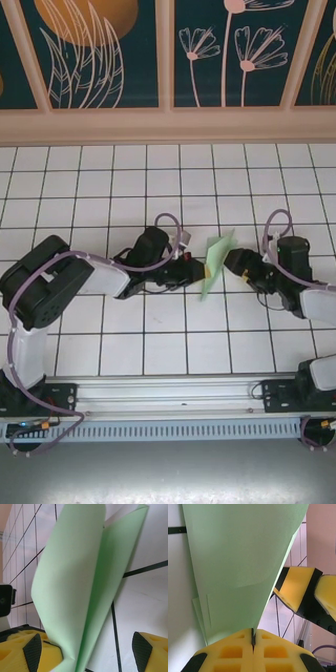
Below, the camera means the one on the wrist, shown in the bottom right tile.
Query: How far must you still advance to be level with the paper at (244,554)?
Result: 1.5 cm.
